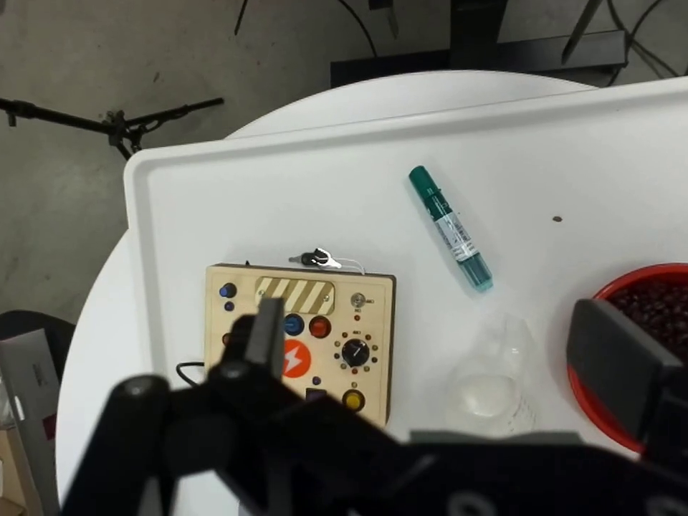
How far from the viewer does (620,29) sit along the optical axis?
1.09 meters

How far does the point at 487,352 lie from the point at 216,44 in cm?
112.2

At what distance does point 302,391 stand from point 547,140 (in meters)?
0.34

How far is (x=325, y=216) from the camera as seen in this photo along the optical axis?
1.776ft

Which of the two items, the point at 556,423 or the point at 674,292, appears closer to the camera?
the point at 674,292

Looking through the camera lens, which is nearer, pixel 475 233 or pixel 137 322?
pixel 475 233

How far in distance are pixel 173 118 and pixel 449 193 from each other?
91.7cm

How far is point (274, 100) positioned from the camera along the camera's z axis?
1.30 m

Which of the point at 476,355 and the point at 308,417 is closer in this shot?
the point at 308,417

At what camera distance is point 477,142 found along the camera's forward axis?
0.51 meters

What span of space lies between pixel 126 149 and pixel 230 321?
83.9 cm

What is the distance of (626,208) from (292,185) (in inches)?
12.46

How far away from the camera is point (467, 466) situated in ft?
0.29

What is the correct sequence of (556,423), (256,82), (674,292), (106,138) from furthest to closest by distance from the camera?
(106,138) → (256,82) → (556,423) → (674,292)

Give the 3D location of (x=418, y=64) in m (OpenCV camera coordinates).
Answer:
(0.161, -0.419, 1.147)

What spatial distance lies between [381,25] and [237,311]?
3.064ft

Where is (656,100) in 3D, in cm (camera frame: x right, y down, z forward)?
(27.1, -13.7, 46.8)

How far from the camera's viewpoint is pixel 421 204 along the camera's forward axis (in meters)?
0.52

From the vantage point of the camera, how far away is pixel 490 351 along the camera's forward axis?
0.52 m

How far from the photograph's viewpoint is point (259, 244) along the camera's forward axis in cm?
56.0

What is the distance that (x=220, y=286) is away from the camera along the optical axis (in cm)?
54.0

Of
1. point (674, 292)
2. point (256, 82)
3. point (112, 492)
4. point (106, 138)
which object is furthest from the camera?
point (106, 138)

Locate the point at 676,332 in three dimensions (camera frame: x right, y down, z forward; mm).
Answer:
(277, 62, 448)
